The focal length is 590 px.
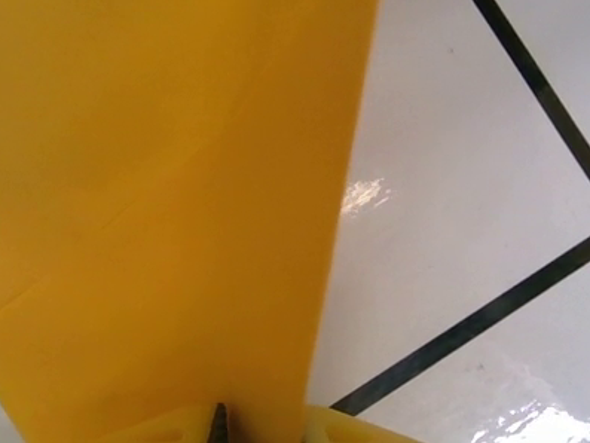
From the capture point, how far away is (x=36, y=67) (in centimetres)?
10.3

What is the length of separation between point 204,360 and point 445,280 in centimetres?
4.6

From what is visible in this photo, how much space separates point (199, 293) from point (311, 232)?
23mm

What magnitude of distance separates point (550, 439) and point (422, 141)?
0.059 meters

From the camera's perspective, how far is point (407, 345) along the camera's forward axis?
10.9 cm

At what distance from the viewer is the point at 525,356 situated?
11.2 cm

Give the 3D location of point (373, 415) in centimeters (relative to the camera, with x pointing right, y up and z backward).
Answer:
(1.4, -3.5, -10.8)

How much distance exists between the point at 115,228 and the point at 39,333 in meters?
0.023

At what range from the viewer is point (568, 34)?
118 millimetres

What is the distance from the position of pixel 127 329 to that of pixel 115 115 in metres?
0.038

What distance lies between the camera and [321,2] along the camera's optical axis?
11.1 cm

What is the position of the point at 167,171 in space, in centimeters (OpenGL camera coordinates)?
(-2.3, 0.9, -10.5)

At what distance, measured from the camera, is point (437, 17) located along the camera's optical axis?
115 mm

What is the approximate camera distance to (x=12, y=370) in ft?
0.327

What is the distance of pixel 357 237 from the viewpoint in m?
0.110

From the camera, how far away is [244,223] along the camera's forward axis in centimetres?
10.5

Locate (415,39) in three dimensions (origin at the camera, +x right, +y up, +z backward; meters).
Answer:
(0.023, 0.035, -0.114)

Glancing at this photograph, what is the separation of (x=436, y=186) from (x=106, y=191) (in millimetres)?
61
